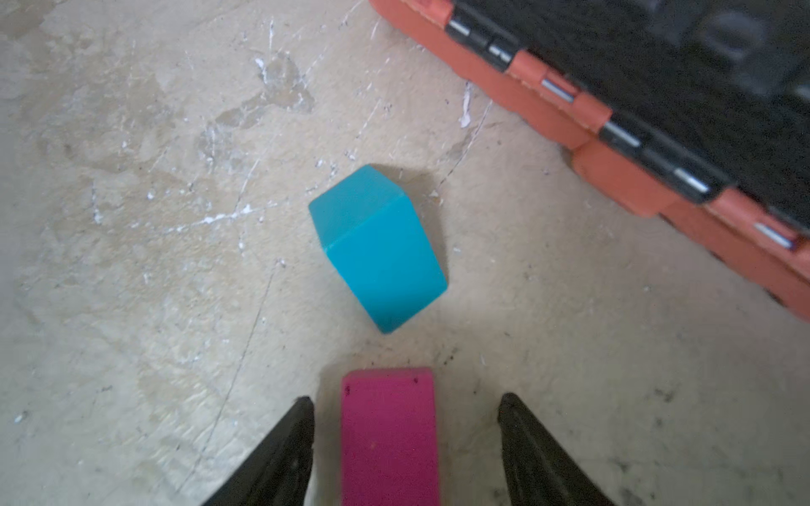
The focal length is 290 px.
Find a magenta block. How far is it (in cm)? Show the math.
Location: (389, 464)
Edges: (341, 439), (435, 436)
Size in pixels = √((435 − 341)² + (439 − 436)²) = 94 px
Physical size ≈ 2.8 cm
Distance = focal length × physical size ÷ size in pixels = 290 × 2.8 ÷ 94 = 8.6 cm
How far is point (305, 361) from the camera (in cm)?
10.4
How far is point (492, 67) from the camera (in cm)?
9.7
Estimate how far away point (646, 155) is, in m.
0.08
